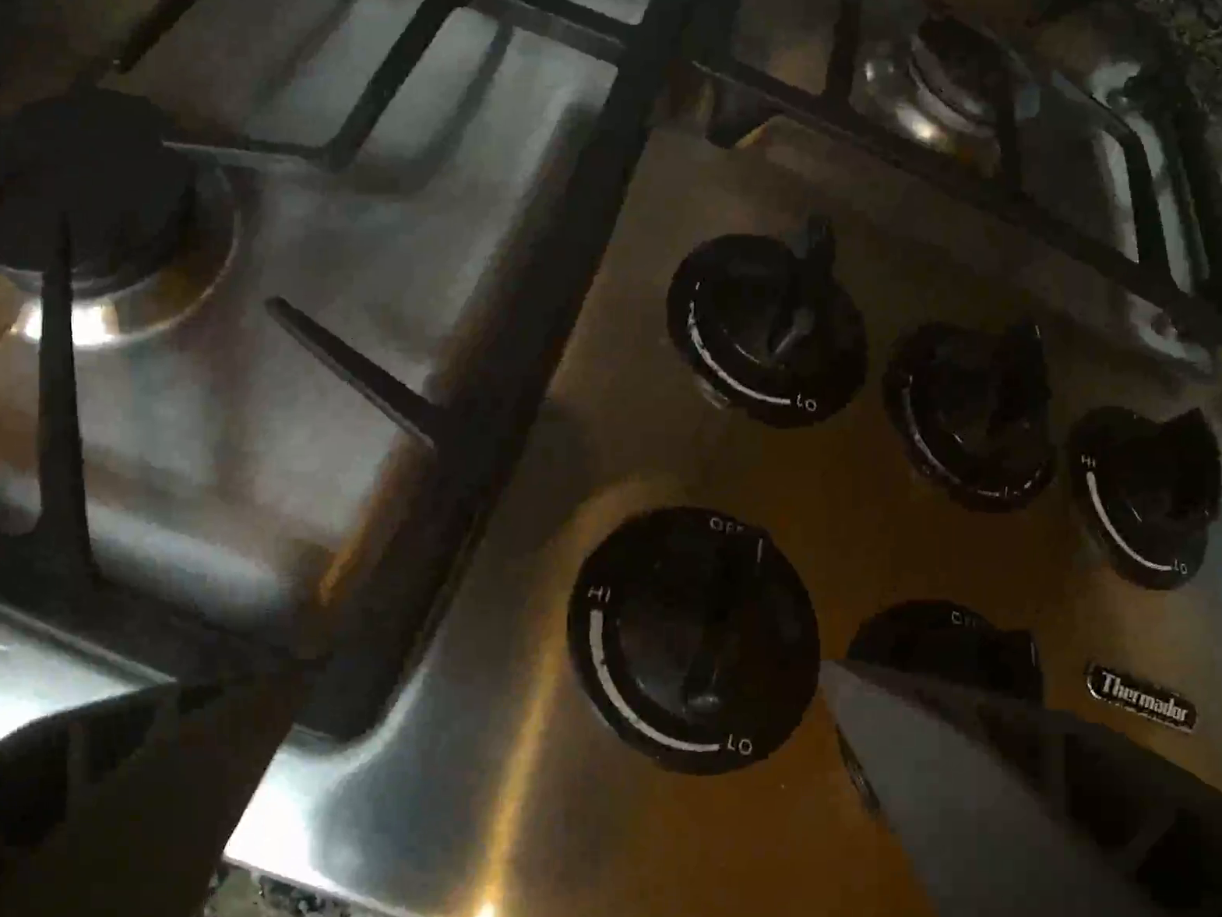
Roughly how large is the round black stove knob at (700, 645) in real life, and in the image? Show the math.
Actual span: about 6.8 cm
Edges: (609, 536), (782, 742)
Span in pixels = sqrt((782 - 609)^2 + (742 - 536)^2) = 269 px
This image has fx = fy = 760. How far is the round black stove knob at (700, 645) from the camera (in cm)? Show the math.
Depth = focal length * actual span / span in pixels = 760 * 6.8 / 269 = 19.2 cm
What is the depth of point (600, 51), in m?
0.249
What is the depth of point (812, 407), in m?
0.226
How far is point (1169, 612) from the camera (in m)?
0.234
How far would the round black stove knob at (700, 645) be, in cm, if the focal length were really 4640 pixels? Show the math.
Depth = focal length * actual span / span in pixels = 4640 * 6.8 / 269 = 117.3 cm
